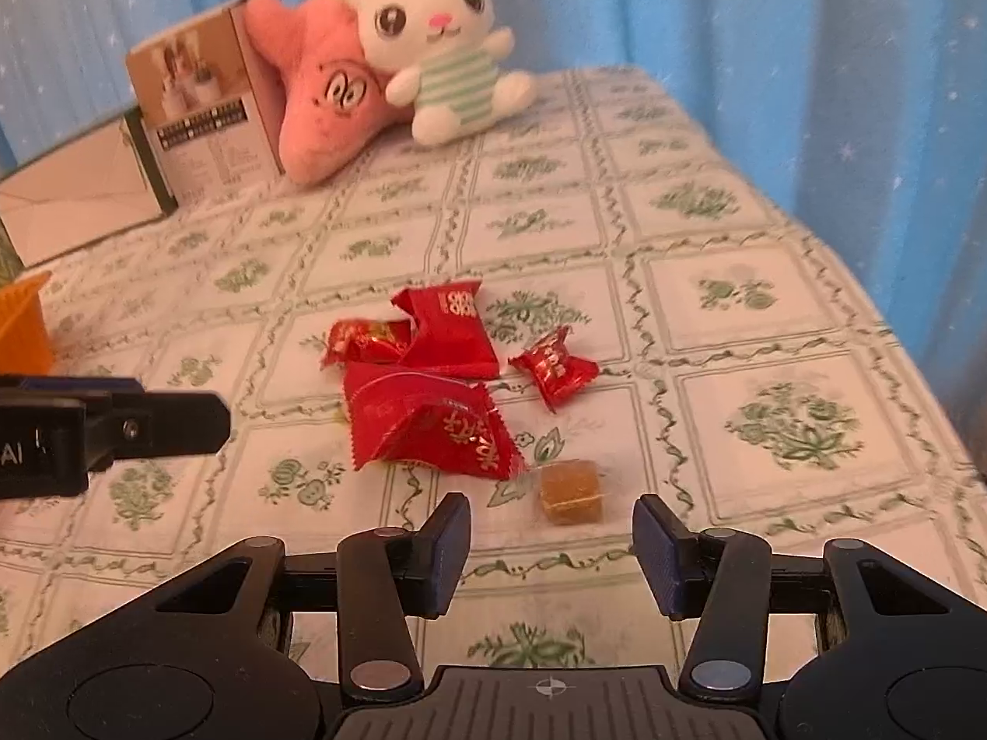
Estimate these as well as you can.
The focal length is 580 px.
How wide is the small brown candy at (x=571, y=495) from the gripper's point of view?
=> approx. 2.1 centimetres
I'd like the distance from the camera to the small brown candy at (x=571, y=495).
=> approx. 19.6 centimetres
